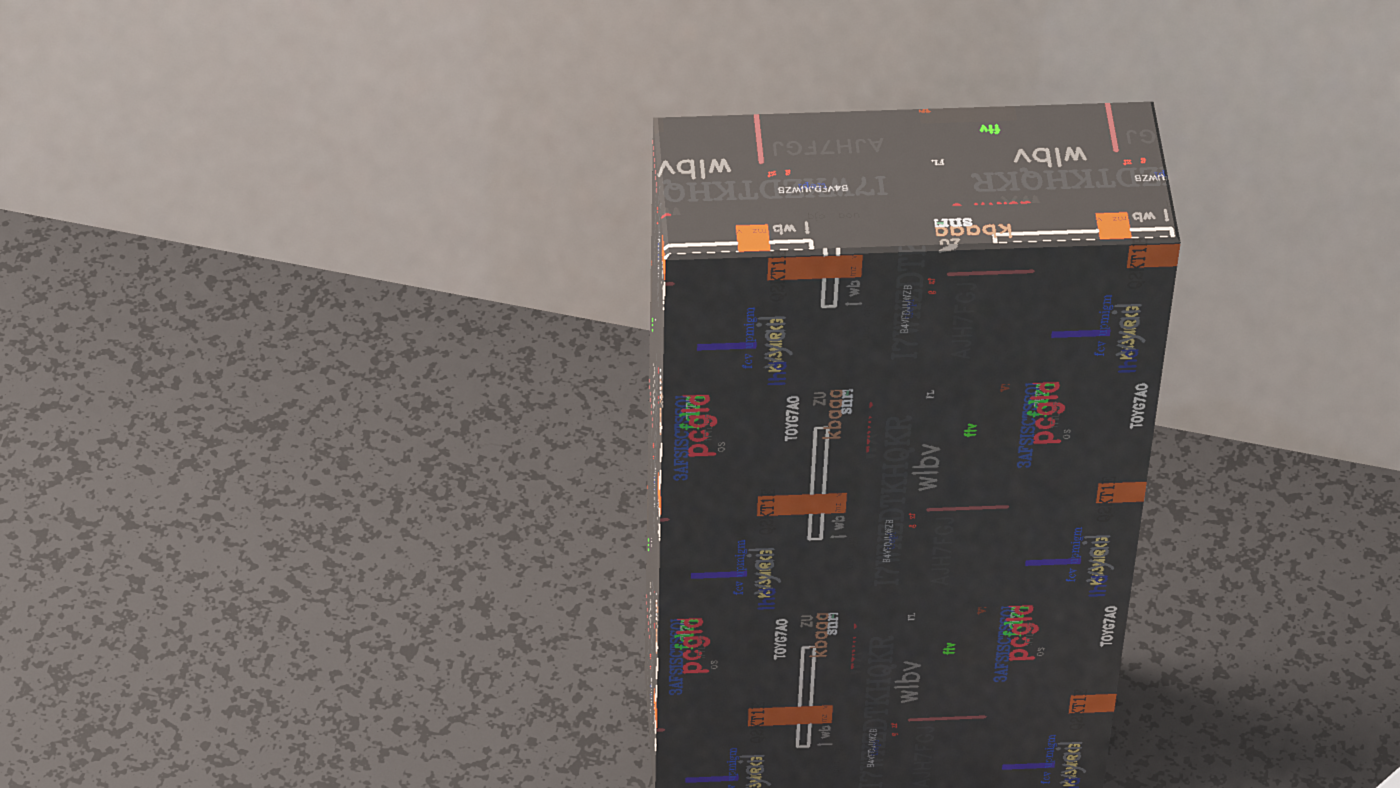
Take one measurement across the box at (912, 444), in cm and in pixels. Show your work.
Physical span ~ 9.6 cm
Edge pixels: (648, 444), (1151, 444)
Span in pixels = 1151 - 648 = 503 px
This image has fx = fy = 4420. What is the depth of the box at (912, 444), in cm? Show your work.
Depth = focal length * physical span / span in pixels = 4420 * 9.6 / 503 = 84.4 cm
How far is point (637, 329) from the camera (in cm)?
101.2
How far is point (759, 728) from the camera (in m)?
0.901
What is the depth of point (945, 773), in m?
0.917
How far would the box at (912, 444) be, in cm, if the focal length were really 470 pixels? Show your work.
Depth = focal length * physical span / span in pixels = 470 * 9.6 / 503 = 9.0 cm
